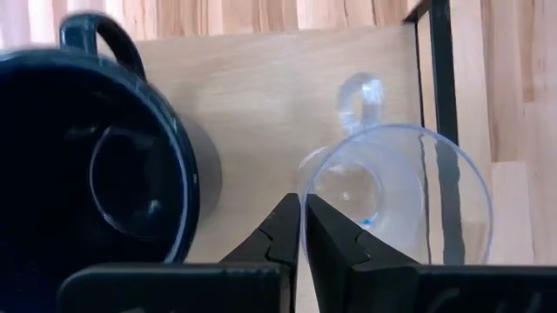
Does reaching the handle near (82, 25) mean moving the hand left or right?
left

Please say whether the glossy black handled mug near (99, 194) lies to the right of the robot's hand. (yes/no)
no

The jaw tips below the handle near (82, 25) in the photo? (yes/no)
yes

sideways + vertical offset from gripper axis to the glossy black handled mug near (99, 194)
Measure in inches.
5 left, 1 down

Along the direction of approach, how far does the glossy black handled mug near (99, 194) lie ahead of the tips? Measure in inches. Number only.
3

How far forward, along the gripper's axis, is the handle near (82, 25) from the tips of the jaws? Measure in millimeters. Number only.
33

